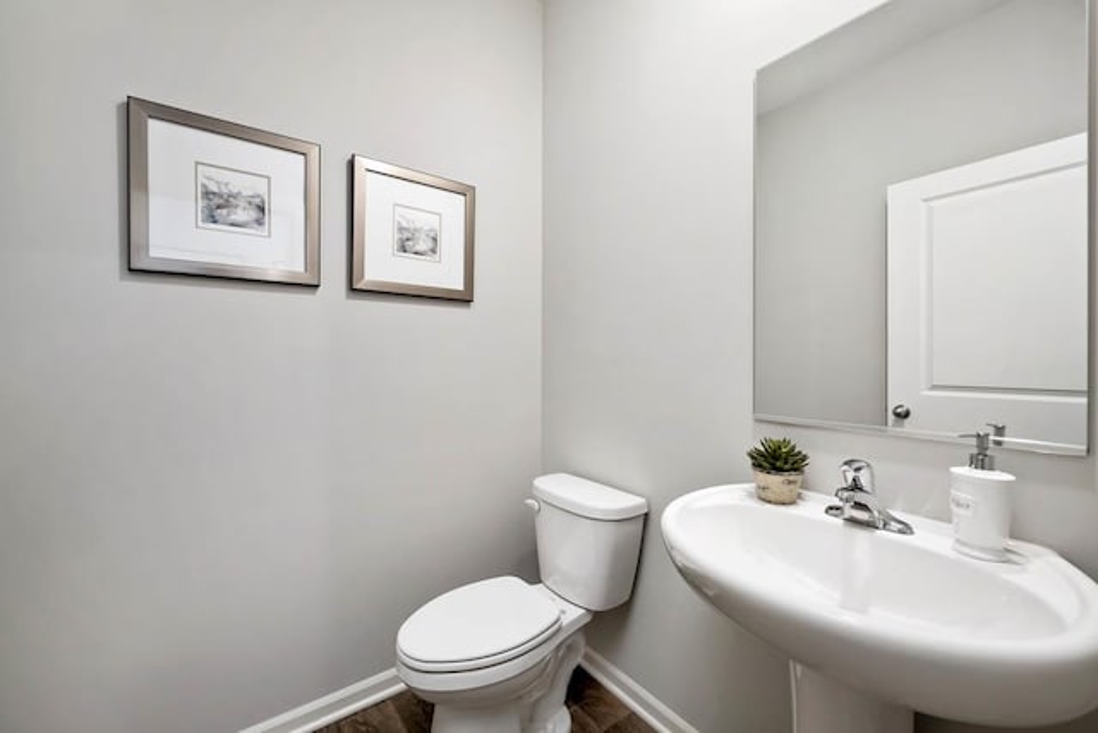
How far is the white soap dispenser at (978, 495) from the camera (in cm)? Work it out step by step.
Opposite edges: (982, 430), (982, 558)
Actual size ≈ 20.6 cm
Apparent size = 558 - 430 = 128 px
Focal length ≈ 450 px
Depth = focal length · actual size / apparent size = 450 · 20.6 / 128 = 72.4 cm
